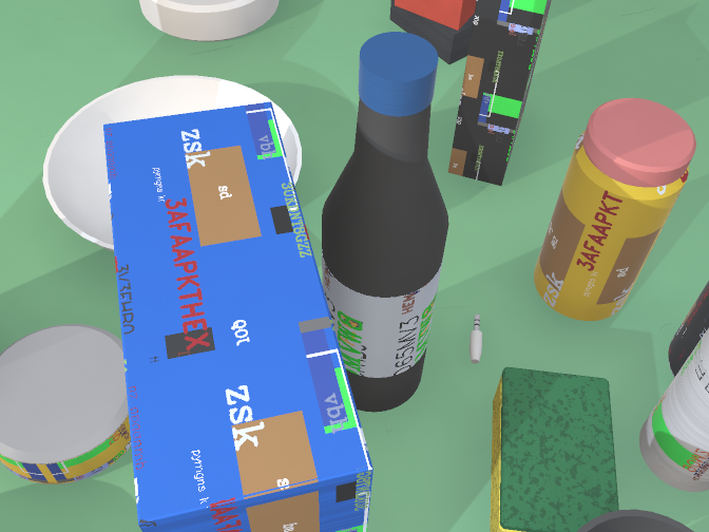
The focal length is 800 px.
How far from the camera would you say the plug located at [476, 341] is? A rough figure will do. approx. 49 centimetres
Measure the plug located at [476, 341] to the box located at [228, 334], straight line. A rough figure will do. approx. 27 centimetres
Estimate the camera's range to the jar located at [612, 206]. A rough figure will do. approx. 42 centimetres
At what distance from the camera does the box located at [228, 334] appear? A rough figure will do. approx. 24 centimetres
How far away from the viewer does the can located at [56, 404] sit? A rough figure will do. approx. 43 centimetres
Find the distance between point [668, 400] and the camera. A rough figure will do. approx. 42 centimetres
